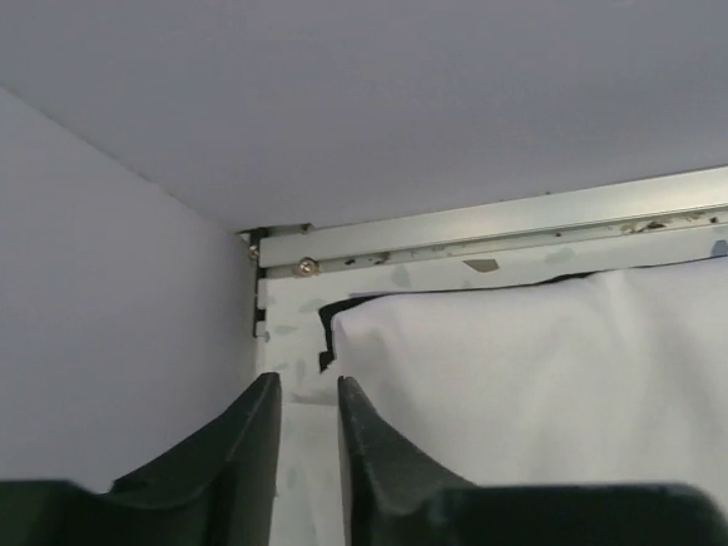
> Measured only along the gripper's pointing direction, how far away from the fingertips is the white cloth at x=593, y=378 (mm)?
Estimated 20 millimeters.
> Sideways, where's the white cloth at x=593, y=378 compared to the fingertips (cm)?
10.6 centimeters to the right to line up with the white cloth at x=593, y=378.
